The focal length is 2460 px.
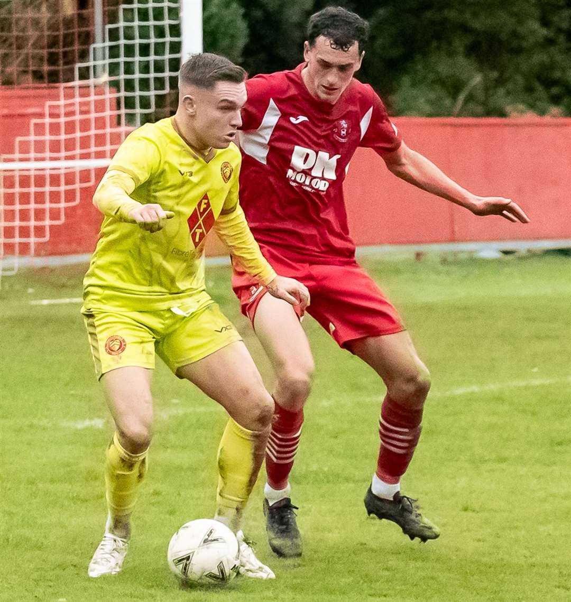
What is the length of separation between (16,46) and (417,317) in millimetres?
4944

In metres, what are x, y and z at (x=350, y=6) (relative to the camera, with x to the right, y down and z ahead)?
(1.28, -5.79, 48.25)

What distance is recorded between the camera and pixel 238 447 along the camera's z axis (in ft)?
30.8

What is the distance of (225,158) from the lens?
9.45m

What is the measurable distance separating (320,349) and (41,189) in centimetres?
572

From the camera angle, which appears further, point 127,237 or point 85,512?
point 85,512

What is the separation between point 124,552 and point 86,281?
3.44 feet

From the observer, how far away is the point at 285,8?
44.9 meters

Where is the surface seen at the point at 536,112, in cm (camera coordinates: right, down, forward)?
(543, -406, 5309)

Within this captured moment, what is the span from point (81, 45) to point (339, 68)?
49.4 feet

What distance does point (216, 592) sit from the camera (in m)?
8.95

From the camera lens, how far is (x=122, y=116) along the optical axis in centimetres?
2253

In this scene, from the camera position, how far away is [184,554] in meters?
9.01

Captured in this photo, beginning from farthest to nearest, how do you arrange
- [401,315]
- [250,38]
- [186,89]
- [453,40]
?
[453,40]
[250,38]
[401,315]
[186,89]

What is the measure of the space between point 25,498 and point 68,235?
651 inches

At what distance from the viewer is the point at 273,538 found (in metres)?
10.2

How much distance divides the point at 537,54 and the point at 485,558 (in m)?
45.3

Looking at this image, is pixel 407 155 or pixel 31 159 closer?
pixel 407 155

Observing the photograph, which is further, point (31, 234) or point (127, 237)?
point (31, 234)

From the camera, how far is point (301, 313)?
10.4 metres

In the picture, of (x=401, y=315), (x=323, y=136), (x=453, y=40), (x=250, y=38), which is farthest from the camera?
(x=453, y=40)

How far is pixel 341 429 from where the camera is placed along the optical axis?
1467 cm

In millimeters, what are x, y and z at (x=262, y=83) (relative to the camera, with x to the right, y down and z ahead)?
(-100, -947, 10719)
